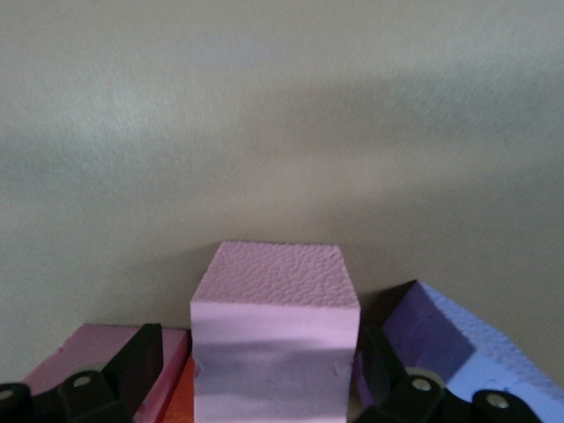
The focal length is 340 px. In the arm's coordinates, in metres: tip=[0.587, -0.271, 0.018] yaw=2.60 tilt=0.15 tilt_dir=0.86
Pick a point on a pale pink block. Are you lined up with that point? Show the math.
Pale pink block: pixel (274, 339)
Where the gripper would land: (263, 344)
Offset right in the picture ≈ 0.008 m
Offset up in the picture ≈ 0.028 m
Picture right, in the arm's axes = (cos(yaw), sin(yaw)) = (cos(2.60), sin(2.60)) = (-0.857, 0.516)
Picture up, in the arm's axes = (-sin(yaw), cos(yaw)) = (-0.516, -0.857)
Move = offset right · picture right + offset up · picture up = 0.008 · (-0.857, 0.516) + 0.028 · (-0.516, -0.857) = (-0.021, -0.020) m
Goal = tip + move = (0.587, -0.271) + (-0.021, -0.020) = (0.566, -0.291) m
Distance to move = √((-0.021)² + (-0.020)²) = 0.029 m
Lined up (within 0.02 m)? 0.029 ≥ 0.02, so no
